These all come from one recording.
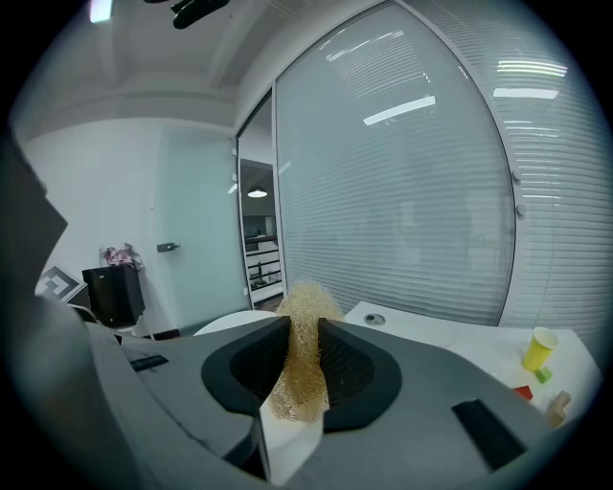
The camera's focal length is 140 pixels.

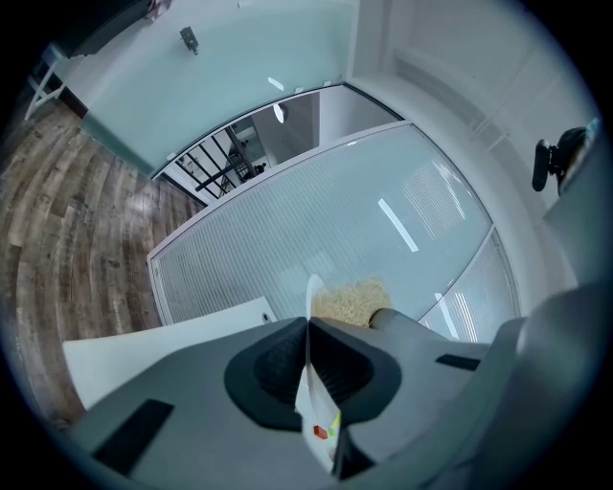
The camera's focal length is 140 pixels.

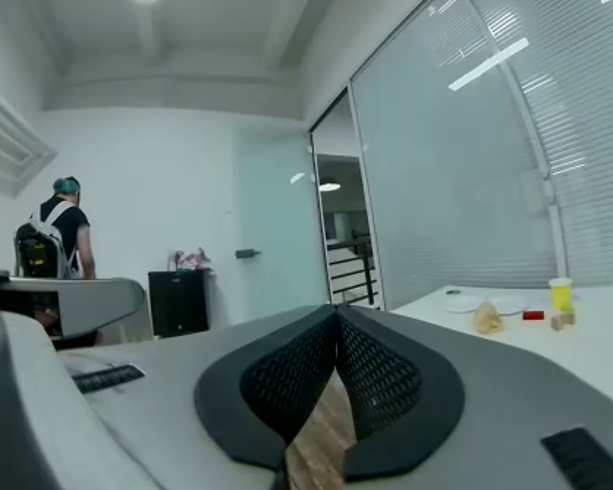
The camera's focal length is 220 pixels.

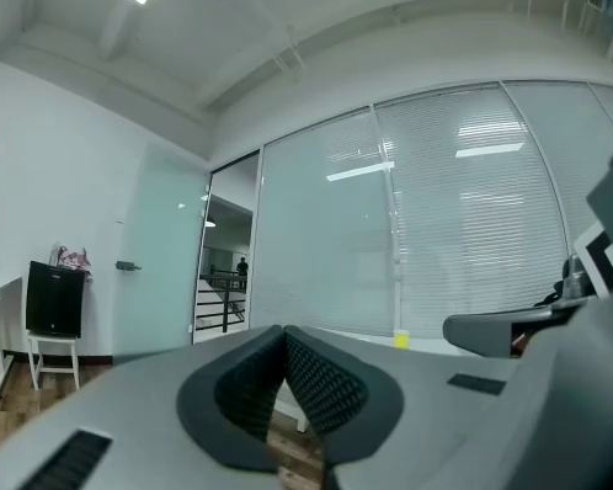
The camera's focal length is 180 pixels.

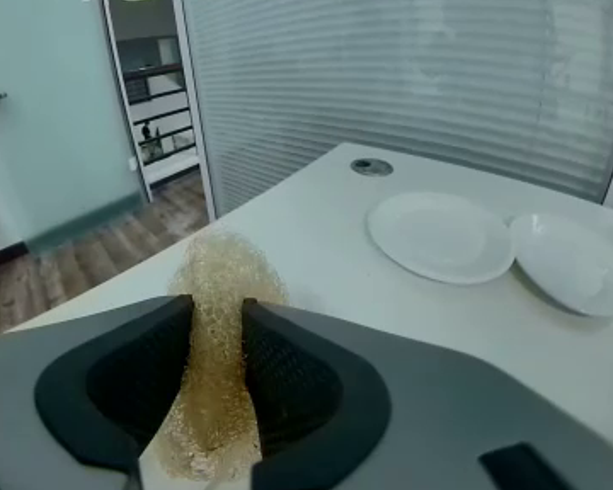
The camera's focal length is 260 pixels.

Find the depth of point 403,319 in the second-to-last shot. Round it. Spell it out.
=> Ninety-seven centimetres
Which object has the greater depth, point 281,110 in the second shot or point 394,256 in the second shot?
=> Point 281,110 in the second shot
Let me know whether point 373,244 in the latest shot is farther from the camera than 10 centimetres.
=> Yes
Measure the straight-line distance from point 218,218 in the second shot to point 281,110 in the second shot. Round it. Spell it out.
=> Three hundred four centimetres
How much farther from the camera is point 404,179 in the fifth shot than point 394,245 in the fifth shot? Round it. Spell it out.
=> Eleven centimetres
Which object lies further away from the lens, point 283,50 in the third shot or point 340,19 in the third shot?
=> Point 283,50 in the third shot
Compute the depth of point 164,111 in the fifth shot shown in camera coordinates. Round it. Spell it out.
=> One hundred seventy-two centimetres
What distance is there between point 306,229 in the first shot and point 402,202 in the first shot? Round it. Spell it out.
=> Forty-eight centimetres
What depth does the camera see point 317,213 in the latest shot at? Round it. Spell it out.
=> Thirty-one centimetres
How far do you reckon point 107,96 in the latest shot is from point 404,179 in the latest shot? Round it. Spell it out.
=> One hundred sixty-five centimetres
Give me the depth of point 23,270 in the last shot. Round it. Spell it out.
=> Ninety-six centimetres
